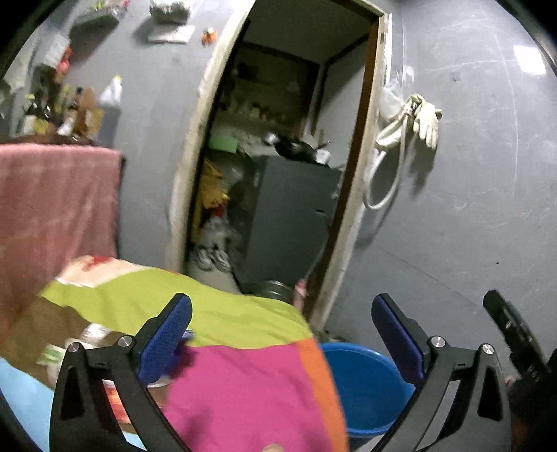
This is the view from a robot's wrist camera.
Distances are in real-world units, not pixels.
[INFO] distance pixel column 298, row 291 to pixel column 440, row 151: 96.9cm
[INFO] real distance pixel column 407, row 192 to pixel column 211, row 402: 90.3cm
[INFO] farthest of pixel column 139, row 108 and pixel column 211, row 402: Pixel column 139, row 108
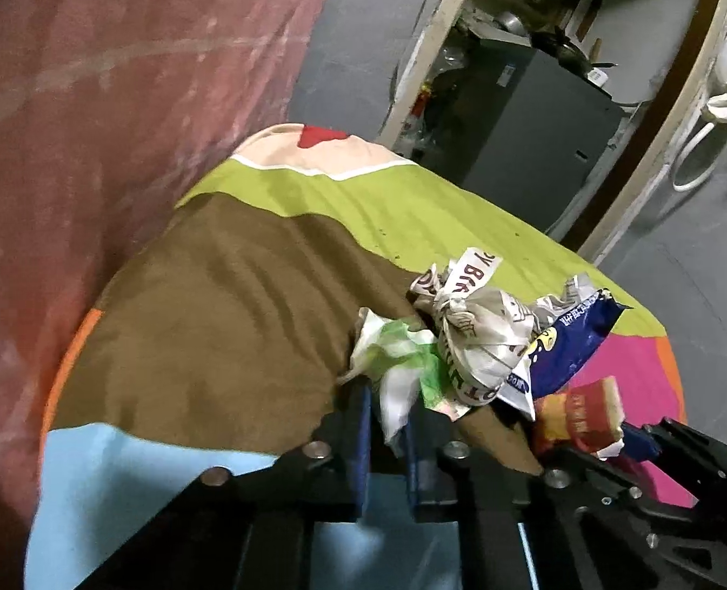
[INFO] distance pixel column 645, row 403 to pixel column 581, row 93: 112.2cm
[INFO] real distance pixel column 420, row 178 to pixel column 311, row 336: 22.6cm
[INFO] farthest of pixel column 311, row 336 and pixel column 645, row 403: Pixel column 645, row 403
